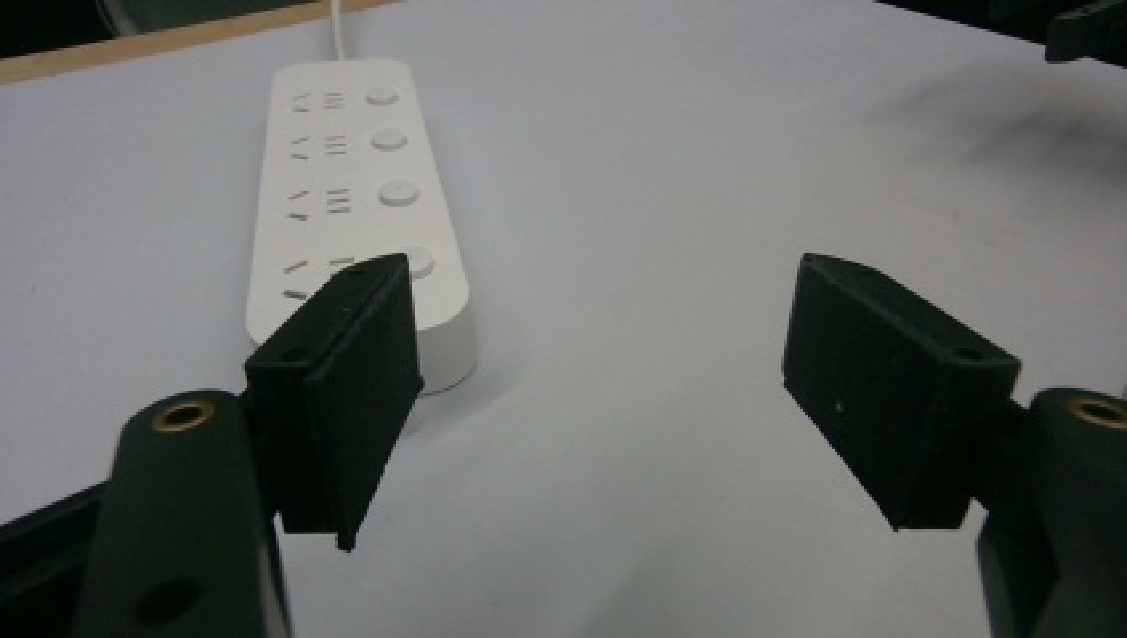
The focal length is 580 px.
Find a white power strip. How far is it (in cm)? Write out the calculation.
Pixel: (349, 195)
Opposite edges: (259, 225), (450, 225)
Span in pixels = 450 - 259 = 191 px
Real span ≈ 6.7 cm
Distance = focal length * real span / span in pixels = 580 * 6.7 / 191 = 20.3 cm
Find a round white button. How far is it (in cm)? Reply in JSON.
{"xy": [381, 97], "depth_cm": 27.1}
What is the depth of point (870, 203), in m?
0.29
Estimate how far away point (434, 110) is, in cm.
34.0
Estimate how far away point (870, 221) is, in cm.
28.3
